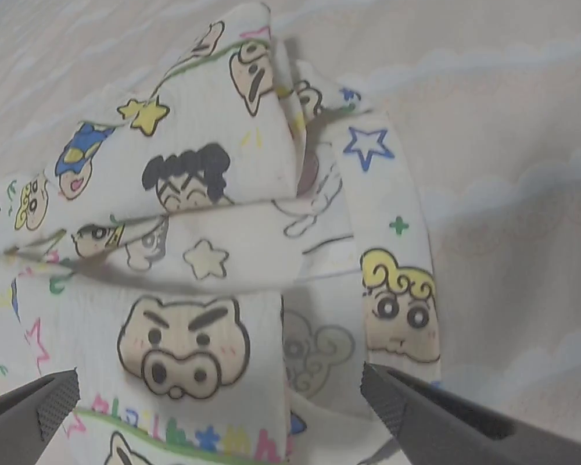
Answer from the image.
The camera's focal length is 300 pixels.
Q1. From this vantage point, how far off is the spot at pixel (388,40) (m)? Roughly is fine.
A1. 0.16m

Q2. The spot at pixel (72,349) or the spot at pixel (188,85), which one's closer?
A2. the spot at pixel (72,349)

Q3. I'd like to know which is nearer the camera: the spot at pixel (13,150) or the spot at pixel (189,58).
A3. the spot at pixel (189,58)

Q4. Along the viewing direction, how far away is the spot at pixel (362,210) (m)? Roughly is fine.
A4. 0.14m

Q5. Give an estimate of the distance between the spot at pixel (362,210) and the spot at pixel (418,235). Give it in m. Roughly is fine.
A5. 0.03m

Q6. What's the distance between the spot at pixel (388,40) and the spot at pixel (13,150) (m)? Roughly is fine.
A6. 0.35m

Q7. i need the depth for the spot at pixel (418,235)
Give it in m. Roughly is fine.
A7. 0.13m

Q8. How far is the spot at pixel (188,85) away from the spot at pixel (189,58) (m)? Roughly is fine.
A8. 0.02m

